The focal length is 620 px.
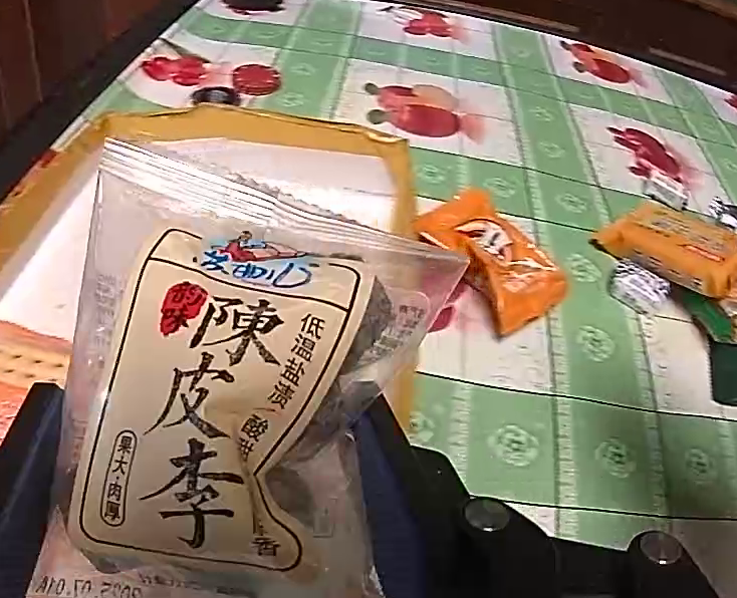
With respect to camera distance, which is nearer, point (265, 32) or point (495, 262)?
point (495, 262)

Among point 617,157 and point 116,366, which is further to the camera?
point 617,157

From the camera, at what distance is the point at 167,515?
8.3 cm

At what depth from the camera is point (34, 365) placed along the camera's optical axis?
0.712ft

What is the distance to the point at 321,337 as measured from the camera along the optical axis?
0.098 m

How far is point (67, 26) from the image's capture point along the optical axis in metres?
1.252

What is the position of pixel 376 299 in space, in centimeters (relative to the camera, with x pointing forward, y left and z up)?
(10.6, -0.1, 0.0)

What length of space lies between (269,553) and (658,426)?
25.1 cm

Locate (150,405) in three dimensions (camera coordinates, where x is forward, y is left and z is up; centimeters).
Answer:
(8.7, 3.2, -1.6)

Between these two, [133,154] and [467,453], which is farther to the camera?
[467,453]

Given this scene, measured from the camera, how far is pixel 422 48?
0.553m

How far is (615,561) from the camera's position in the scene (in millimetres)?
80

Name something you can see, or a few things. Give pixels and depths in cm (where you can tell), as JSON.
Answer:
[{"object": "yellow box", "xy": [400, 180], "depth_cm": 31.9}, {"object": "clear plum snack packet", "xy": [224, 370]}]

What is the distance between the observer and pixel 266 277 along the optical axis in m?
0.102

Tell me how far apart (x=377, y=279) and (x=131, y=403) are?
0.046 meters

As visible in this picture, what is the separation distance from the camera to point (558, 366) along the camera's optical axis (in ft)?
0.972

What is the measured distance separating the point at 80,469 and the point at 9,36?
4.935 feet

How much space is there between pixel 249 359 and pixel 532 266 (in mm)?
250
